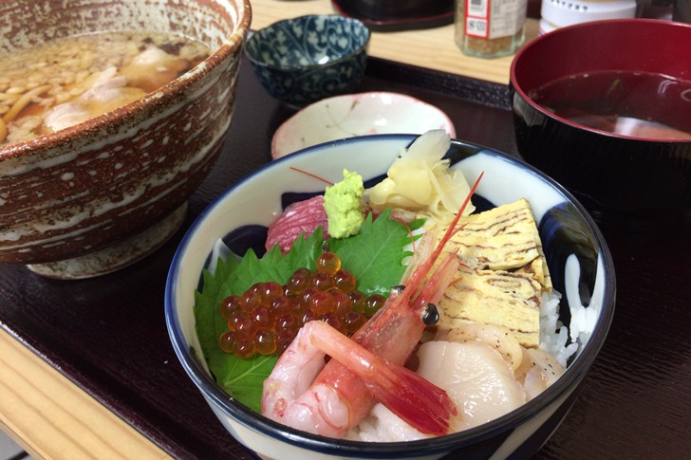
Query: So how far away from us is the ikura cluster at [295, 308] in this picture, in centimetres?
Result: 28.4 cm
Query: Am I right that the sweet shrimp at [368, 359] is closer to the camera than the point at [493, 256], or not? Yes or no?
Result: Yes
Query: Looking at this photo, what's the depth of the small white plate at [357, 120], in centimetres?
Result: 41.3 cm
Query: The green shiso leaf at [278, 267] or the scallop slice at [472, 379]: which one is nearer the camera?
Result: The scallop slice
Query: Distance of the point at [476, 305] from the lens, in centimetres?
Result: 28.0 cm
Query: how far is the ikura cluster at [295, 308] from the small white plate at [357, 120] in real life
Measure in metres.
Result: 0.152 m
